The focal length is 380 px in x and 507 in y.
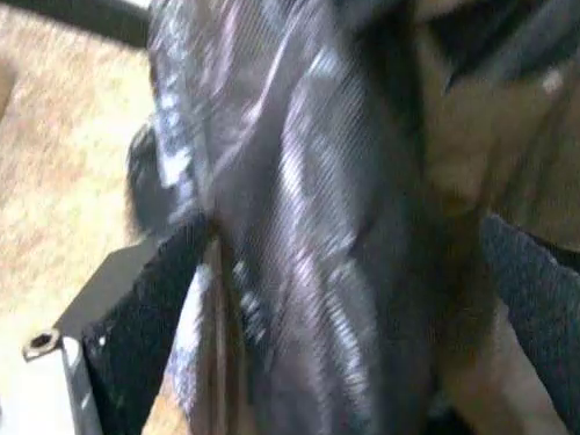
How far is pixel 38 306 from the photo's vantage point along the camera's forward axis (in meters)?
0.335

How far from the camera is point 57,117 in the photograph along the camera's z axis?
0.395m

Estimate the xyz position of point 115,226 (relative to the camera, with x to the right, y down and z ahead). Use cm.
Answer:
(-17.0, 0.7, 37.8)

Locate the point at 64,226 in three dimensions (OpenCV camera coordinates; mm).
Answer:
(-210, 7, 363)

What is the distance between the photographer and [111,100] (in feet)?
1.377

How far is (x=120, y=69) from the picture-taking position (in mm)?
434

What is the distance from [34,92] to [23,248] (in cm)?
12.7

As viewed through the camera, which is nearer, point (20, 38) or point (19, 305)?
point (19, 305)

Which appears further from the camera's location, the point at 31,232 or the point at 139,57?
the point at 139,57

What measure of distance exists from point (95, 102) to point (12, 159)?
0.286 ft

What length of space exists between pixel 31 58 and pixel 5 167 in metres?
0.098

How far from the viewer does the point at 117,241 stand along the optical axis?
374 mm

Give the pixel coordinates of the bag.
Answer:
(292, 237)

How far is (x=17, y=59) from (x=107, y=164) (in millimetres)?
120

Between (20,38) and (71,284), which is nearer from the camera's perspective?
(71,284)

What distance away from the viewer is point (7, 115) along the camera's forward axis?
14.96 inches

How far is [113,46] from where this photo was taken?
440 millimetres

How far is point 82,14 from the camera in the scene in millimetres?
419
